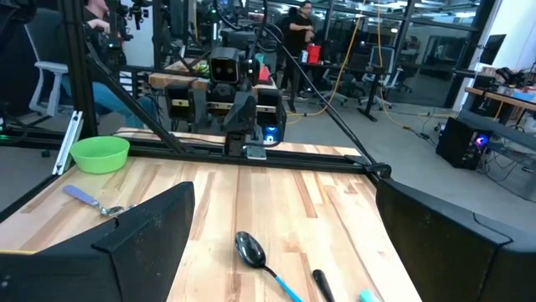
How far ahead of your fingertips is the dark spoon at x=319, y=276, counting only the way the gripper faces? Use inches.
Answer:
8.7 in or so.
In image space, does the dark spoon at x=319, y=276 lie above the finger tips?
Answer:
No.
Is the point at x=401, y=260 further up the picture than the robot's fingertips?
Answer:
No.
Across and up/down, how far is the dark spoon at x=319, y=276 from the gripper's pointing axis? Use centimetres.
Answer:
You'd move 6.9 cm right and 26.8 cm down.
